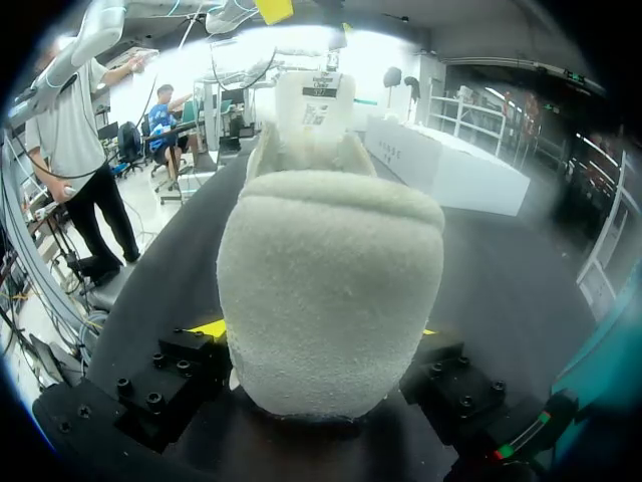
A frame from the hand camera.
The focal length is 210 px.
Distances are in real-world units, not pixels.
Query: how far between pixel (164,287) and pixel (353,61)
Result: approximately 4.513 m
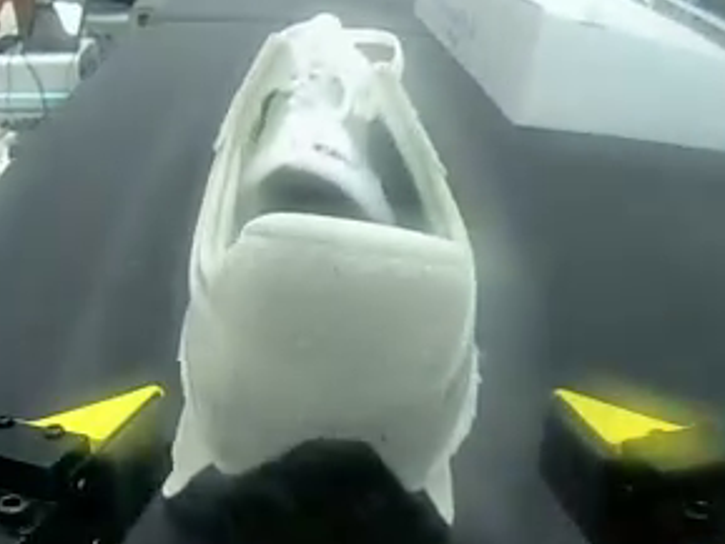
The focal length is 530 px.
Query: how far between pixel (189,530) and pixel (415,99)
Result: approximately 0.376 m
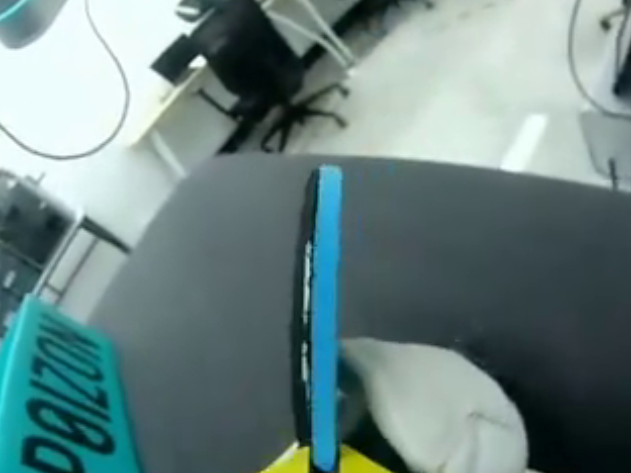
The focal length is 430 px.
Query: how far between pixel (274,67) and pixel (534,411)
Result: approximately 2.217 m
